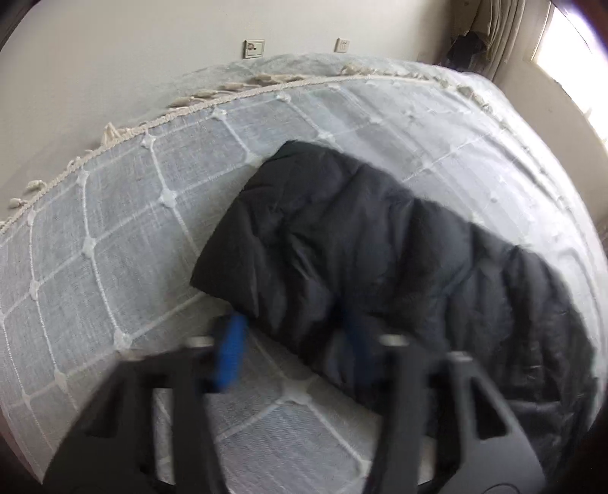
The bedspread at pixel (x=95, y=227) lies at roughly 120 mm from the camera.
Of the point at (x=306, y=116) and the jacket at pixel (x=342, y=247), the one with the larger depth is the point at (x=306, y=116).
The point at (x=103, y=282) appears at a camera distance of 107 mm.
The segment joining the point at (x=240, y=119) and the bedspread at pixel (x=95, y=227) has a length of 150 mm.
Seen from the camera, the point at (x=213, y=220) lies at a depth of 137 mm.
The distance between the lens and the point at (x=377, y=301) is 120 mm.
